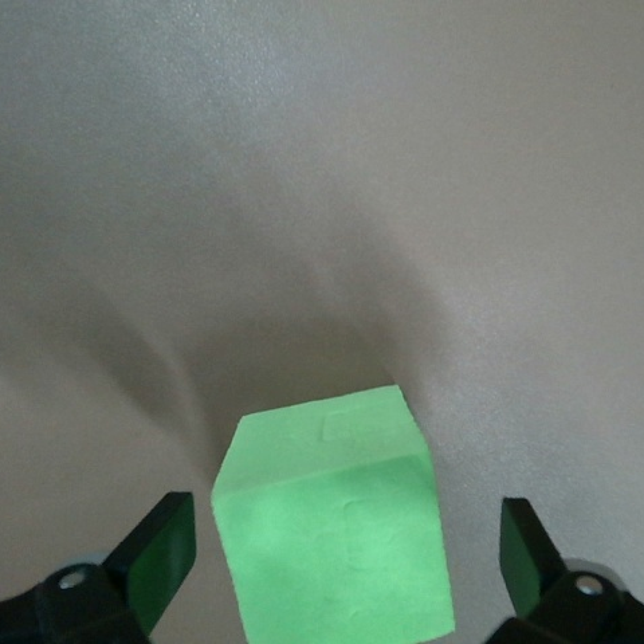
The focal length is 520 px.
The Euclidean distance from the gripper fingertips to the green cube @ <330, 530> is 25 millimetres.
